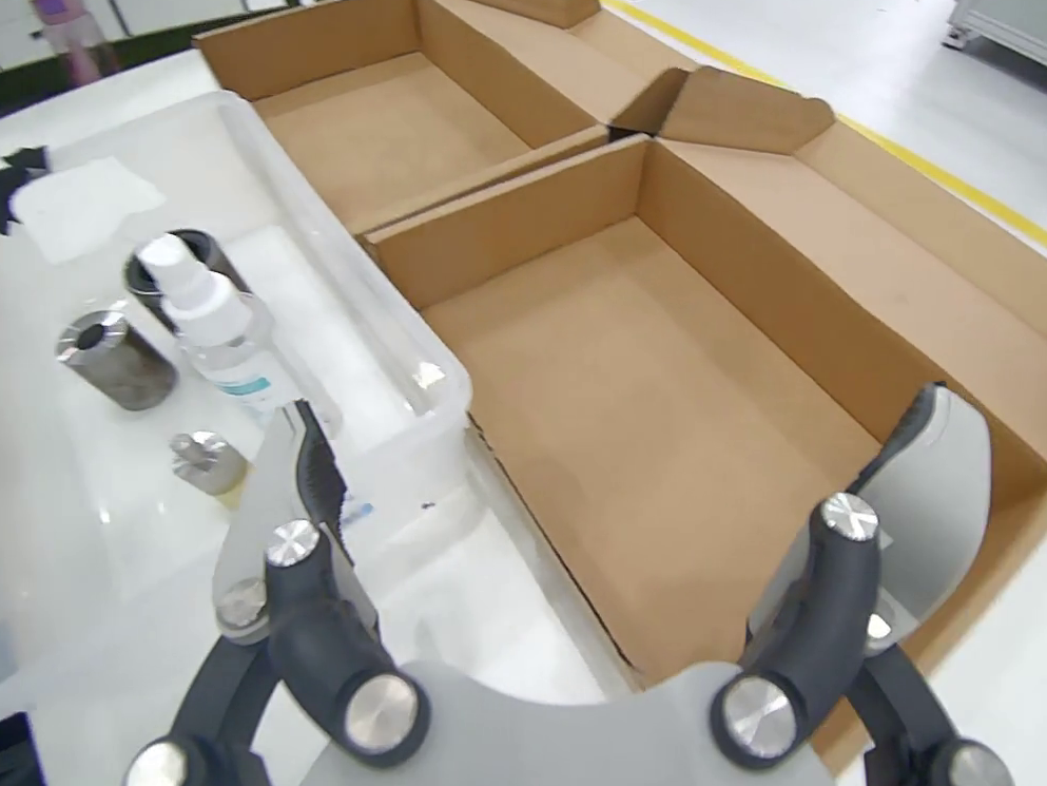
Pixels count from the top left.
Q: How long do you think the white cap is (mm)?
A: It's about 47 mm long.
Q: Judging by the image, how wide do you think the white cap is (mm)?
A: 26 mm or so.
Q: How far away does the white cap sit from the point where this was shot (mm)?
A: I'd estimate 203 mm.
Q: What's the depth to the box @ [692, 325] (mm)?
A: The depth is 356 mm.
